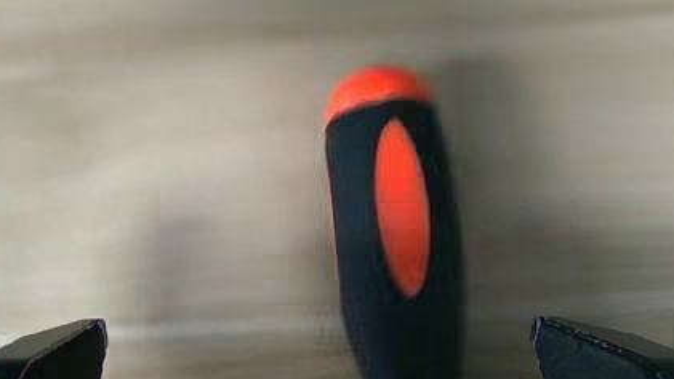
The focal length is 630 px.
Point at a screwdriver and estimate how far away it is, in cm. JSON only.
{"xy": [399, 295], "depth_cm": 12.0}
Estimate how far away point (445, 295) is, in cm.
12.2
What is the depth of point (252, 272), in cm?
13.7
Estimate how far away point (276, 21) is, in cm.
15.5
